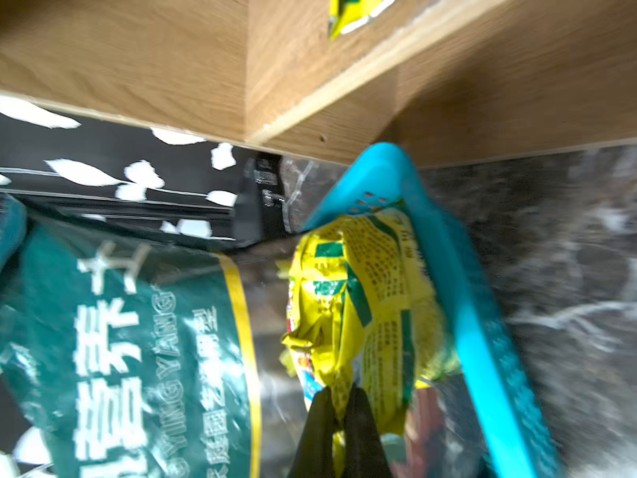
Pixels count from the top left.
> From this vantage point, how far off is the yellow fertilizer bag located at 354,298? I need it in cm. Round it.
Looks like 10 cm.
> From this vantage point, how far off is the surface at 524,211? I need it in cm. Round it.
Looks like 19 cm.
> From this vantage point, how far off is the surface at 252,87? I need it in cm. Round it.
Looks like 19 cm.
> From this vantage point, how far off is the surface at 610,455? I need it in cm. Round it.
Looks like 14 cm.
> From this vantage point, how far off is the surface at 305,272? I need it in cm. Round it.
Looks like 11 cm.
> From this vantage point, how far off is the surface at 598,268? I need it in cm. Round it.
Looks like 15 cm.
